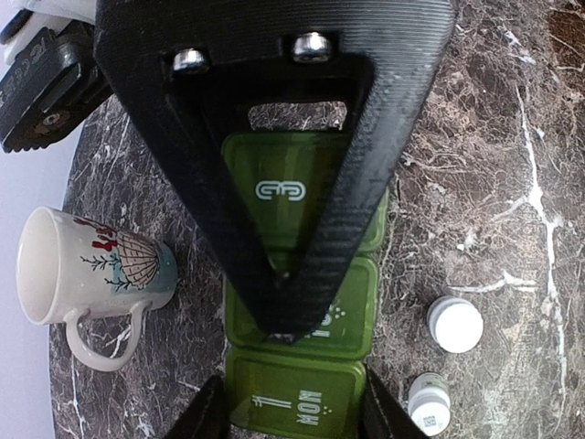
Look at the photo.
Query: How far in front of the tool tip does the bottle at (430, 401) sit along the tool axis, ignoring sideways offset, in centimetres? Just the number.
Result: 3.6
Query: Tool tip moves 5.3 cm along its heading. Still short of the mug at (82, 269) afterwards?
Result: Yes
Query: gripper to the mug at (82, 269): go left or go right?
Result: left
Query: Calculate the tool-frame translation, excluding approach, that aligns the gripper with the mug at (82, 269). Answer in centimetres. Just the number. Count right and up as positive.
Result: (-14.5, -2.0)
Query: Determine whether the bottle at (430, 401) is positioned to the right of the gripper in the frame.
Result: Yes
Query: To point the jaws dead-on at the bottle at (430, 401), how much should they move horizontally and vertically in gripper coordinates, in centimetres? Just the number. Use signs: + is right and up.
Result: (8.6, -7.8)
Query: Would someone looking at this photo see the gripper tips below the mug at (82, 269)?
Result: Yes
